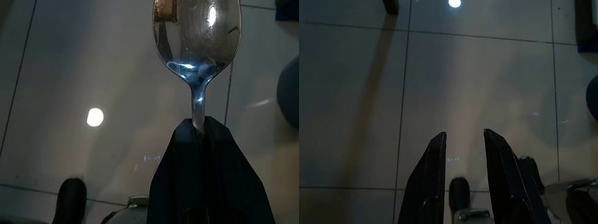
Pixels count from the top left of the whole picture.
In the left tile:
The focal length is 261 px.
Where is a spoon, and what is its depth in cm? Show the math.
Position in the image: (196, 10)
Edge pixels: (154, 38), (240, 38)
Size in the image = 240 - 154 = 86 px
Actual size ≈ 3.8 cm
Depth = focal length × actual size / size in the image = 261 × 3.8 / 86 = 11.5 cm
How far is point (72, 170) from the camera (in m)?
0.634
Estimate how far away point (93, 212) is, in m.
0.618
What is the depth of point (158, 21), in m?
0.118
